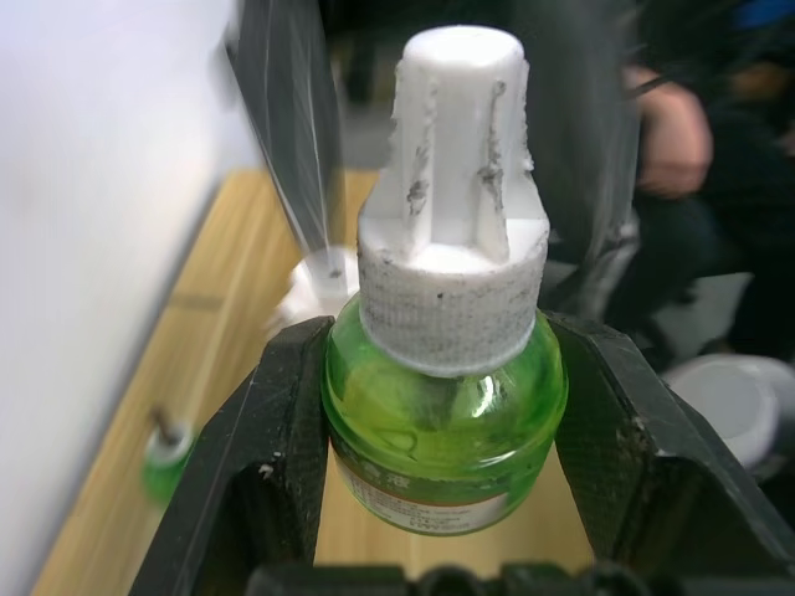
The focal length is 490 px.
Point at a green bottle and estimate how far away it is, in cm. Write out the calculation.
Position in the image: (442, 410)
Opposite edges: (445, 27), (445, 534)
Span in pixels = 534 - 27 = 507 px
True span ≈ 7.1 cm
Depth = focal length * true span / span in pixels = 490 * 7.1 / 507 = 6.9 cm
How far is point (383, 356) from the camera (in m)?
0.068
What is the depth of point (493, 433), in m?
0.068
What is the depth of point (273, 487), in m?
0.059
